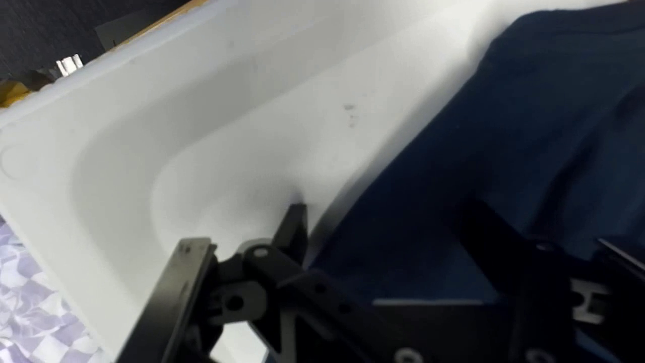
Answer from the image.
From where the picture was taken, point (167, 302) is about 0.092 m away.
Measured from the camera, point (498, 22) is 0.174 m away.
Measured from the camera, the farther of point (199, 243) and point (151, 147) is point (151, 147).
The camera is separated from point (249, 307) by 0.108 m.
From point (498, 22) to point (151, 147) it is 0.167 m.
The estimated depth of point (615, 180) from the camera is 0.164 m.
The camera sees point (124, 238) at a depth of 0.157 m.
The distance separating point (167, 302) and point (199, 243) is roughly 0.029 m.
